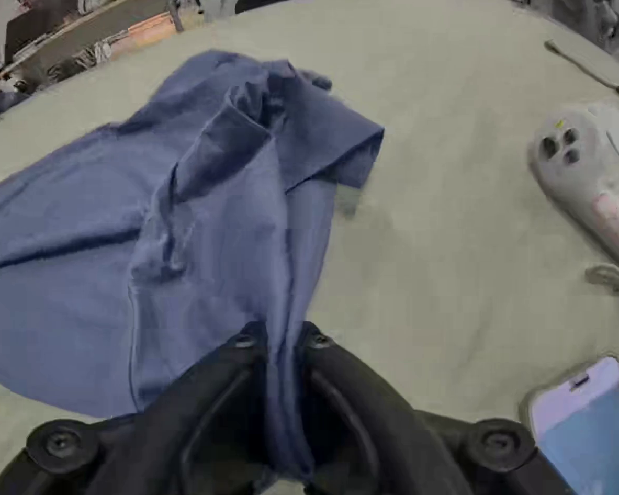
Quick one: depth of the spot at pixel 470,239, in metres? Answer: The spot at pixel 470,239 sits about 0.171 m away.
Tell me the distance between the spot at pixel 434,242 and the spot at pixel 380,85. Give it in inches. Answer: Best guess: 7.8 in.
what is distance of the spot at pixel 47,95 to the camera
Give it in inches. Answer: It's about 24.0 in away.
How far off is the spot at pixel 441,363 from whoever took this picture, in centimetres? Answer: Looks like 13.8 cm.
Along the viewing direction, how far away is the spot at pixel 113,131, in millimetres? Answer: That's 271 mm.
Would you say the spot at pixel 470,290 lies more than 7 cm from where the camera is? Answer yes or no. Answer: Yes
